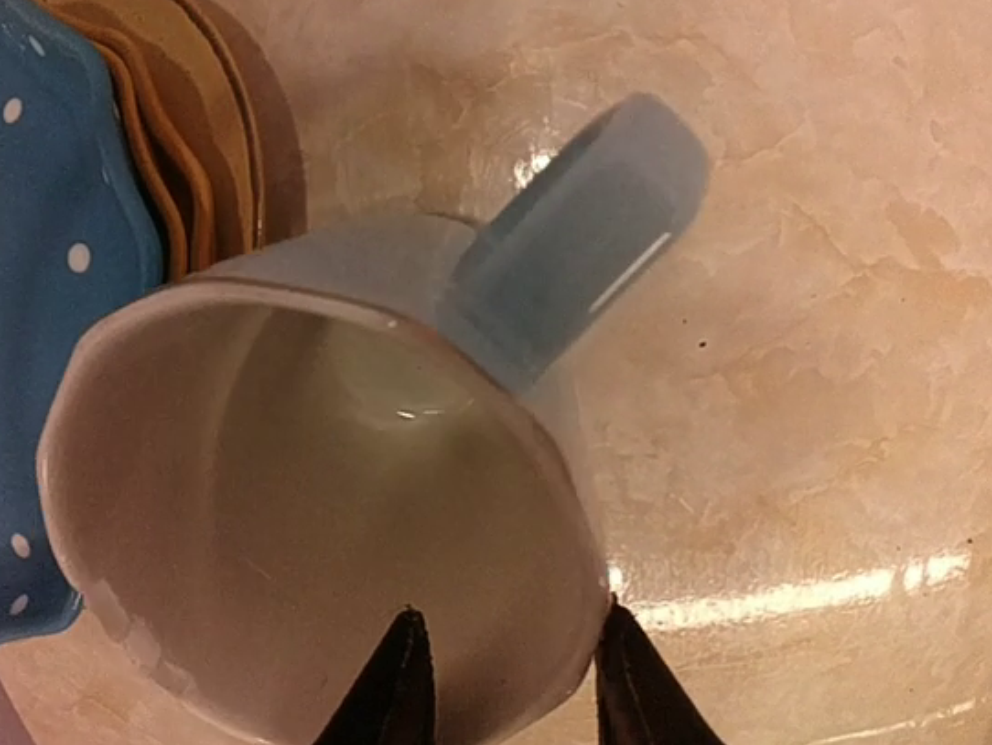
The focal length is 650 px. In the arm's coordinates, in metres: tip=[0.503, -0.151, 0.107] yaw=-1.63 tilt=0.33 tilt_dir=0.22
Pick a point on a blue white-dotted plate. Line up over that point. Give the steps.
Blue white-dotted plate: pixel (37, 238)
Going straight down, the gripper lands at: (513, 634)
Error right in the image ≈ -0.122 m
Error up in the image ≈ 0.067 m
Image right, in the arm's axes = (cos(yaw), sin(yaw)) = (cos(-1.63), sin(-1.63)) = (-0.059, -0.998)
Image up, in the arm's axes = (-sin(yaw), cos(yaw)) = (0.998, -0.059)
Move = error right × image right + error up × image up = -0.122 × (-0.059, -0.998) + 0.067 × (0.998, -0.059) = (0.074, 0.118) m
New position = tip + move = (0.503, -0.151) + (0.074, 0.118) = (0.577, -0.033) m
Distance to move = √(0.074² + 0.118²) = 0.139 m
Lined up before moving (within 0.02 m)? 0.139 ≥ 0.02, so no
